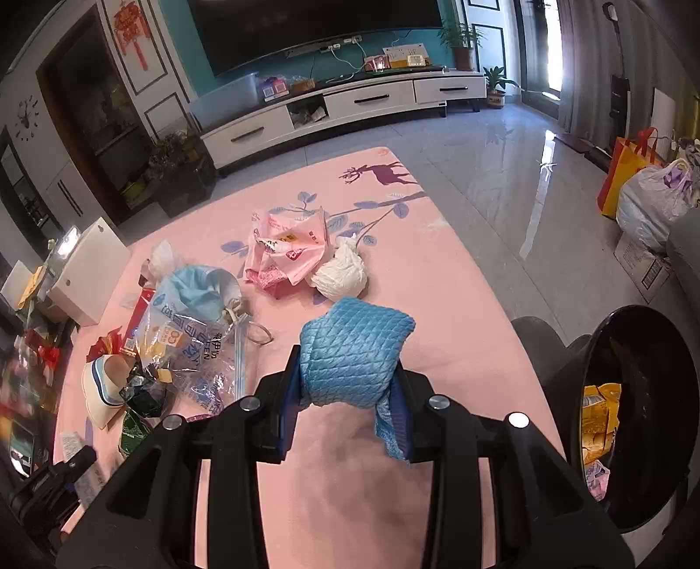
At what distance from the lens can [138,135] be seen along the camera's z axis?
2.15m

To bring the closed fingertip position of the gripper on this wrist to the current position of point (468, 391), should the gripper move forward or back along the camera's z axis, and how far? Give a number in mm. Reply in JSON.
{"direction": "forward", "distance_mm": 44}

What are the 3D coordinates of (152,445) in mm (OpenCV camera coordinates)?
(-54, 44, 50)

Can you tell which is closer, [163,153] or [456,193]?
[456,193]

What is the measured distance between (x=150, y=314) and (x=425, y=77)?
1.95 meters

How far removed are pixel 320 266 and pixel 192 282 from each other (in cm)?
12.2

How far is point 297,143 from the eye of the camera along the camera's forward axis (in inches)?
63.73

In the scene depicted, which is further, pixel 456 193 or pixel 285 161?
pixel 285 161

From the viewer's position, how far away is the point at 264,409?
0.243 feet

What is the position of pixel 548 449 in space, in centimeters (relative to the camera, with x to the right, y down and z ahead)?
(5.5, 4.5, 4.7)

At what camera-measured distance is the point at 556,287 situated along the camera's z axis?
2.045ft

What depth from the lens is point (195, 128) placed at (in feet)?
4.83

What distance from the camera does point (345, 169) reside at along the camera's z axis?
0.41 meters

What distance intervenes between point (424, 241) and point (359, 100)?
1.61 metres

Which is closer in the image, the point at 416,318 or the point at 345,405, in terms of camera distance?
the point at 345,405

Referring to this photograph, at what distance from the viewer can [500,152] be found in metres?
1.14

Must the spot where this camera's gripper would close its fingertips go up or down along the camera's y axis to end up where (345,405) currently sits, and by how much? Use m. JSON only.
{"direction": "down", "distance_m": 0.054}

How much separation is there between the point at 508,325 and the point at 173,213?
1.93 m

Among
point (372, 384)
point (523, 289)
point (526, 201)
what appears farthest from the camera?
point (526, 201)

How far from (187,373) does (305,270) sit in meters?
0.13

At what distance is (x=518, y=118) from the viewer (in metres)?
1.44

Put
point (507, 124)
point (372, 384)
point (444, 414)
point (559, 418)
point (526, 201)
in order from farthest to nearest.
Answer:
point (507, 124) > point (526, 201) > point (559, 418) > point (372, 384) > point (444, 414)

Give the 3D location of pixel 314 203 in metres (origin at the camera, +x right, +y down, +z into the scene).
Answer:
(-0.046, -0.115, 0.366)

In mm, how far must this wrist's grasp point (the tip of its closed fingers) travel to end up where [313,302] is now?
134

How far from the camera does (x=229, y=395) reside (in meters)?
0.20

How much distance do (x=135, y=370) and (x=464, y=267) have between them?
13.39 inches

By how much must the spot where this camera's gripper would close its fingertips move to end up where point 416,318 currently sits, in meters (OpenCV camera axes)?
(0.057, -0.008, 0.092)
